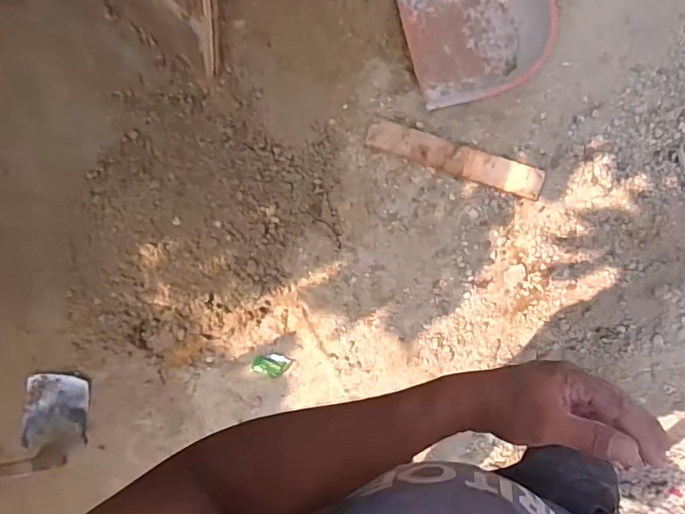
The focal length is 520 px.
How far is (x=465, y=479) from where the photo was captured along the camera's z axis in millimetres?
428

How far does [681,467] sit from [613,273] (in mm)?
507

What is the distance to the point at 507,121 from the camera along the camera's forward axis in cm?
150.8

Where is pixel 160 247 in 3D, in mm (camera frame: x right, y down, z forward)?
(-466, -14, 1480)

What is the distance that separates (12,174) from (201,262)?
623mm

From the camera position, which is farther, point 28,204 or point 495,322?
point 28,204

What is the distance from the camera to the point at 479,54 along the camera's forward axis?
1558 millimetres

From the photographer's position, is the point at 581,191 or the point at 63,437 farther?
the point at 63,437

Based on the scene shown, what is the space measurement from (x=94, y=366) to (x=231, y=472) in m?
1.343

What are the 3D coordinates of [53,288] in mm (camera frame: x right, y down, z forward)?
(-808, 102, 1639)

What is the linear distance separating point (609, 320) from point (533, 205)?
390 millimetres

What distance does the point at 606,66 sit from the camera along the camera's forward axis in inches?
58.06

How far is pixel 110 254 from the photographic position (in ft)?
4.952

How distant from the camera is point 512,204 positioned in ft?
4.775

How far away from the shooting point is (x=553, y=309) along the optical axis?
1336 mm

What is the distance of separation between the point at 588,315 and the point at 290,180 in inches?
36.30

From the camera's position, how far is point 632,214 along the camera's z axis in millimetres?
1322

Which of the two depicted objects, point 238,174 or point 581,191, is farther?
point 238,174

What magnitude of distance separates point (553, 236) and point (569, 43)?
0.573 m

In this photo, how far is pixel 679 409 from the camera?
3.656ft

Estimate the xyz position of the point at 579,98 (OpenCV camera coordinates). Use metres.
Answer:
(0.688, -0.453, 1.474)
